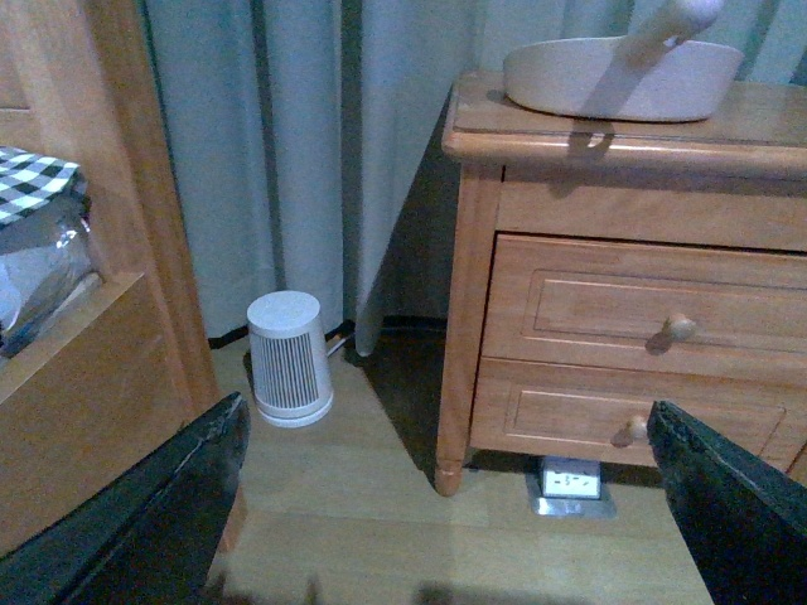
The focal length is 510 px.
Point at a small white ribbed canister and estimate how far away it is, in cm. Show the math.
Location: (289, 357)
Endpoints: (278, 291), (298, 427)
Size in the image = sqrt((298 - 278)^2 + (427 - 291)^2) = 137 px
Physical size ≈ 22.4 cm
Distance from the camera = focal length * physical size / size in the image = 510 * 22.4 / 137 = 83.4 cm
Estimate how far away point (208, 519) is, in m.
0.089
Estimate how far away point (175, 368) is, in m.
0.463
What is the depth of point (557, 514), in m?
0.690
